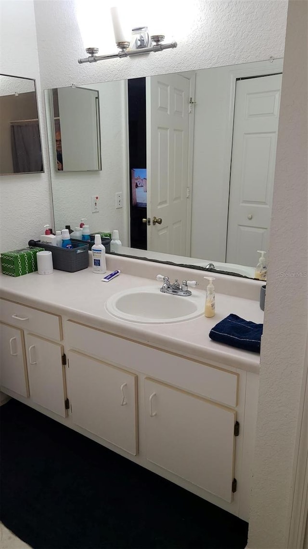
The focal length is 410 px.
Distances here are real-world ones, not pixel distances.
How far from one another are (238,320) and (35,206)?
141cm

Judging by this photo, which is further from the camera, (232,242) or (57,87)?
(57,87)

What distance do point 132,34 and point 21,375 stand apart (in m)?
1.70

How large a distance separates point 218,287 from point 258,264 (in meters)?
0.21

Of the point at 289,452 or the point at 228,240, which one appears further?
the point at 228,240

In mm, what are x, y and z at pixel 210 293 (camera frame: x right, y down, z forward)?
(218, 73, 1574)

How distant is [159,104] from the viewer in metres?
1.86

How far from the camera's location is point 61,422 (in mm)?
1976

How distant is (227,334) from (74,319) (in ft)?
2.25

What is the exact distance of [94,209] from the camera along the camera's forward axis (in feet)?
7.39

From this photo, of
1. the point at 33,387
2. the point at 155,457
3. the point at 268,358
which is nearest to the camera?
the point at 268,358

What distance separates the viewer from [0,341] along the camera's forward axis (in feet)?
6.78

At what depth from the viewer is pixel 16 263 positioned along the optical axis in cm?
208

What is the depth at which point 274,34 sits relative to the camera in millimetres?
1498

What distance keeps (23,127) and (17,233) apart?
0.56 m

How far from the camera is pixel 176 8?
5.54 feet

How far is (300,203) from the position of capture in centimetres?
98

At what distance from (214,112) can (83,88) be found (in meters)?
0.78

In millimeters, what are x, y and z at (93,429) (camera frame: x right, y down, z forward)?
(-269, 687, 1804)

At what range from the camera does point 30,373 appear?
1.99 meters

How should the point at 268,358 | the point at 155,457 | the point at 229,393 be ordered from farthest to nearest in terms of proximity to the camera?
the point at 155,457 → the point at 229,393 → the point at 268,358

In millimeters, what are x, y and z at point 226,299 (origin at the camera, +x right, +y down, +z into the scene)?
(318, 110, 1778)

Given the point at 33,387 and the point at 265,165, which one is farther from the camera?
the point at 33,387
